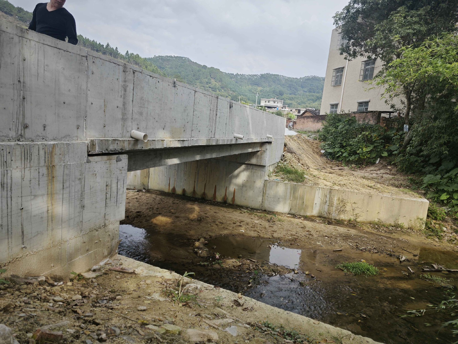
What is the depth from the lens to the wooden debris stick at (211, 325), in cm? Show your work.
Edges: (202, 319), (221, 330)
Actual size across the line of sight: about 29.8 cm
Size in pixels = sqrt((221 - 202)^2 + (330 - 319)^2) = 22 px
Focal length: about 270 px
Depth = focal length * actual size / size in pixels = 270 * 29.8 / 22 = 365.7 cm
